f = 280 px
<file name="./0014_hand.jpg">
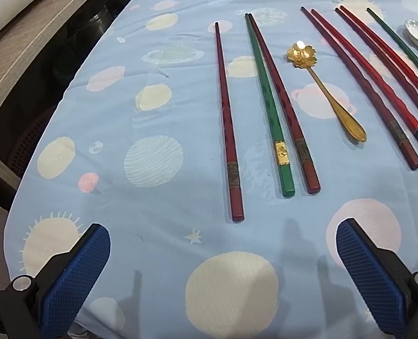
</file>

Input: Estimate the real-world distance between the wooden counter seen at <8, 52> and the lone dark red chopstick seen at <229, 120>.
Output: Roughly 308 mm
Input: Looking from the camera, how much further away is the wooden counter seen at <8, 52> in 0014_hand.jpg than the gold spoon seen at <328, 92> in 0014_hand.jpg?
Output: Roughly 66 mm
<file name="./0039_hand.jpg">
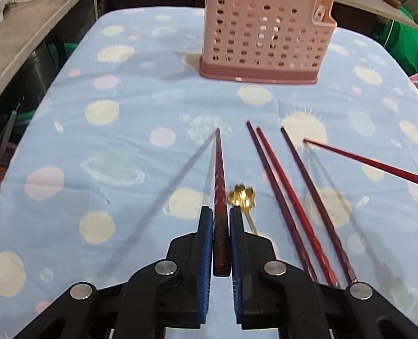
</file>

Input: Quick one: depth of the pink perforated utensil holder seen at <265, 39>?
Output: Roughly 333 mm
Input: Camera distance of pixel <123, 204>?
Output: Roughly 260 mm
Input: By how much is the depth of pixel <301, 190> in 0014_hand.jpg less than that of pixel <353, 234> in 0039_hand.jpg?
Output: 90 mm
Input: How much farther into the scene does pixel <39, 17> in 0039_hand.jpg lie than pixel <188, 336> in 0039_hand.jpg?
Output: Roughly 165 mm
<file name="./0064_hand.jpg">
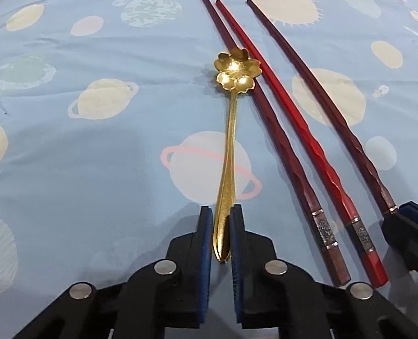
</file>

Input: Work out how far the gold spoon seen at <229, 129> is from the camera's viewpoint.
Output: Roughly 154 mm
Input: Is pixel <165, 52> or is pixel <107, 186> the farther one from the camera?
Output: Pixel <165, 52>
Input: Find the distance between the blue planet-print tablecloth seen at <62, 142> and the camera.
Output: Roughly 147 mm
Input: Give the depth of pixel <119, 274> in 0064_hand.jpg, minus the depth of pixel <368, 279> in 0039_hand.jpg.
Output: -108 mm
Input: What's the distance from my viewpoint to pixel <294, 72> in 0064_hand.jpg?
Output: Roughly 175 mm
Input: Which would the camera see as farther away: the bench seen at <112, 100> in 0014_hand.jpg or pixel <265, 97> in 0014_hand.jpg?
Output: The bench seen at <112, 100> in 0014_hand.jpg
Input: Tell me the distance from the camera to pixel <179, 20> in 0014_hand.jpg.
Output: Roughly 321 mm
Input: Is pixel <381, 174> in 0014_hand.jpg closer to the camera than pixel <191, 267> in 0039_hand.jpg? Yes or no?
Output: No
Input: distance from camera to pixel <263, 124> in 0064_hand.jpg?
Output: Roughly 157 mm
